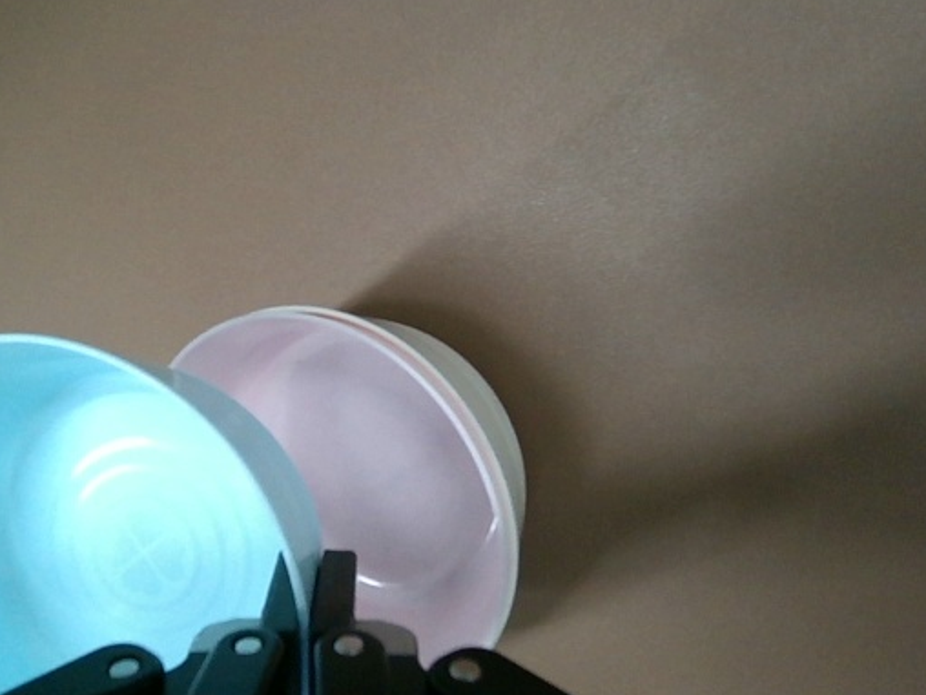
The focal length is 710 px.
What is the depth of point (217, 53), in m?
0.25
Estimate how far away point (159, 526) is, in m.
0.18
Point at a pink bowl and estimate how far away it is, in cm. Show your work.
Pixel: (400, 444)
Endpoints: (280, 307), (510, 613)
Size in pixels = √((510 - 280)² + (613 - 307)²) = 383 px
Real size ≈ 11.3 cm
Distance = focal length · real size / size in pixels = 710 · 11.3 / 383 = 20.9 cm
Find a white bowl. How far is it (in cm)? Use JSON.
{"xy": [482, 407], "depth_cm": 20.0}
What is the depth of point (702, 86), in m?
0.18
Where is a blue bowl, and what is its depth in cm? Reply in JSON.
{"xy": [35, 535], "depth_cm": 18.1}
